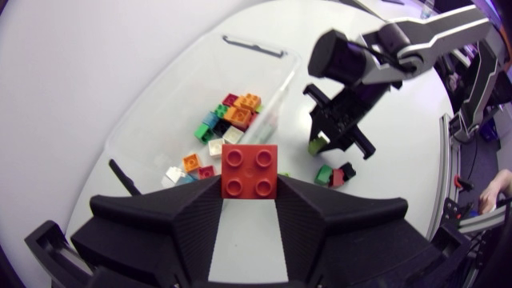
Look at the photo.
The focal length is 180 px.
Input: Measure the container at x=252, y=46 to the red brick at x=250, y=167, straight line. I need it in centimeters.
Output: 24.3
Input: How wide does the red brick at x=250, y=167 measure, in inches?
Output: 1.2
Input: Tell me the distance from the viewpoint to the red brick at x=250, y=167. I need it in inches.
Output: 3.9
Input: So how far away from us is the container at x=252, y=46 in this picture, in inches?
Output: 11.1
